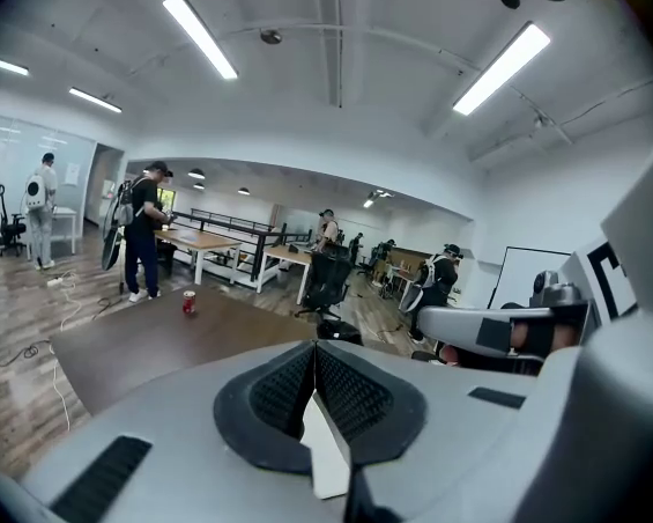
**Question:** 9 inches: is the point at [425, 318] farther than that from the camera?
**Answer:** No

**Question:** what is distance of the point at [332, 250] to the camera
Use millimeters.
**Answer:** 2050 millimeters

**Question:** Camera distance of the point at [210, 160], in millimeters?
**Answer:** 2613 millimeters

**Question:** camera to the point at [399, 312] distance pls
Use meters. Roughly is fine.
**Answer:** 3.51 meters

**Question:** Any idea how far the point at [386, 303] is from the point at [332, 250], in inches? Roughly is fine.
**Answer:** 102 inches

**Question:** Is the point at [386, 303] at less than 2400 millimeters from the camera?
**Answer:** No

